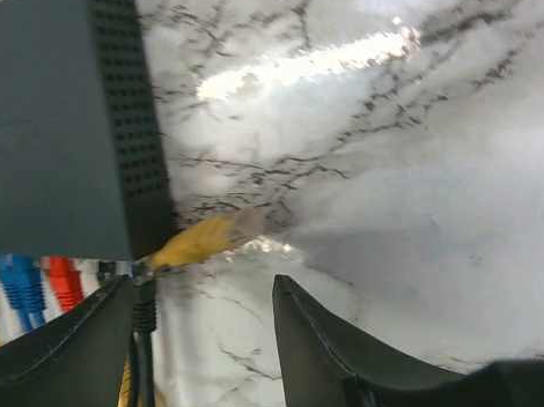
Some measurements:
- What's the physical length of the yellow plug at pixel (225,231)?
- 4.6 cm
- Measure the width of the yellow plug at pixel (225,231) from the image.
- 1.3 cm
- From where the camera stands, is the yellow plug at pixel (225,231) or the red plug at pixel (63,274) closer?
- the yellow plug
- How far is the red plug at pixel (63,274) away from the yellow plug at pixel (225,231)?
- 8.2 cm
